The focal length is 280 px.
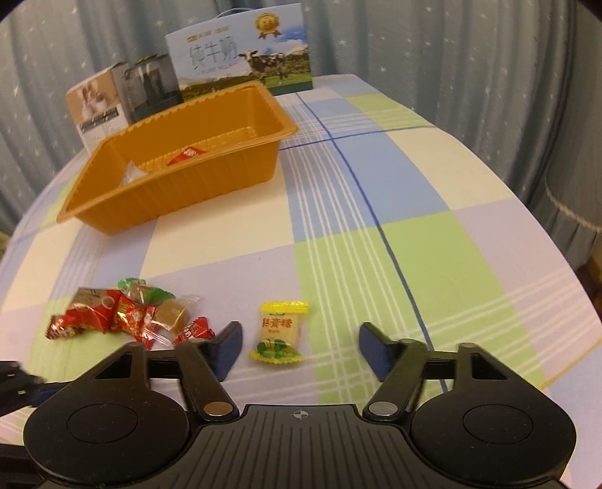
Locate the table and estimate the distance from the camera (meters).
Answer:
(414, 180), 0.267 meters

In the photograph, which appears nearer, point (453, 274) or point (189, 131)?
point (453, 274)

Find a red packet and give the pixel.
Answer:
(186,155)

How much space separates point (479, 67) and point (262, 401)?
3.625 ft

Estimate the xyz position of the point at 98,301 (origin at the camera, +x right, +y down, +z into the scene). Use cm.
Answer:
(-16.1, 3.3, 18.1)

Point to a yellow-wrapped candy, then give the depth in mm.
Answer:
[280,334], 165 mm

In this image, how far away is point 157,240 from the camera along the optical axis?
0.844ft

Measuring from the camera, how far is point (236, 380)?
160 mm

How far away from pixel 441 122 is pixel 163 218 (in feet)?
3.35

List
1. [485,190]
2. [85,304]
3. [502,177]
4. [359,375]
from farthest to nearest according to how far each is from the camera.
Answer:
[502,177] > [485,190] > [85,304] > [359,375]

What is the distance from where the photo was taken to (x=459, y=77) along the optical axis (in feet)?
2.35

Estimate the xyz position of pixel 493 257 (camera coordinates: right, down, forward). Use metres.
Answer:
(0.157, -0.003, 0.191)

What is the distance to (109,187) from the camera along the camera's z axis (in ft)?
1.04

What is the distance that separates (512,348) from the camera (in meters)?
0.14

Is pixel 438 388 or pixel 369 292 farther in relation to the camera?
pixel 369 292

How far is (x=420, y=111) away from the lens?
2.580 feet

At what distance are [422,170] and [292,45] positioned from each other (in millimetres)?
395

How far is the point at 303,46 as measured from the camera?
0.44 m

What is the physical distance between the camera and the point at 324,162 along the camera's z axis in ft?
1.01

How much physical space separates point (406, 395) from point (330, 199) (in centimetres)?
22.0
